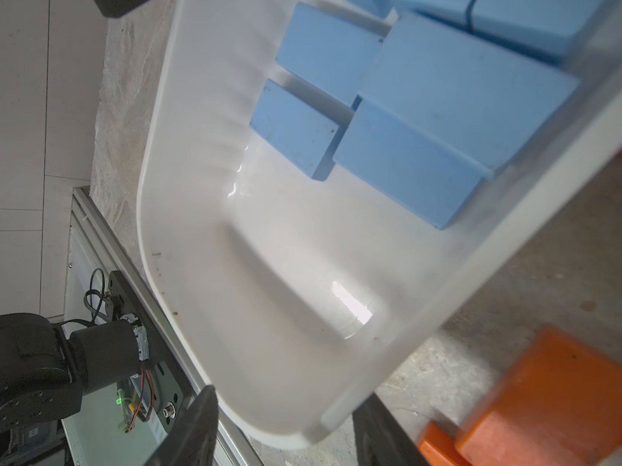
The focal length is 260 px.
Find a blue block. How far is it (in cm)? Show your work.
Pixel: (476, 96)
Edges: (388, 35), (536, 131)
Size in the image = sqrt((536 - 388)**2 + (131 - 35)**2) = 176 px
True size ~ 6.3 cm
Depth = focal length * true size / size in the image = 260 * 6.3 / 176 = 9.3 cm
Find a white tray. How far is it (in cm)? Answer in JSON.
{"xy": [303, 280], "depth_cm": 17.3}
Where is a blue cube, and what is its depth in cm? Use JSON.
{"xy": [295, 128], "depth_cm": 14.3}
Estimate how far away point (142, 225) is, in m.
0.173
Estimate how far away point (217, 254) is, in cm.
19.3
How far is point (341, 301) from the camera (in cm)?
15.8
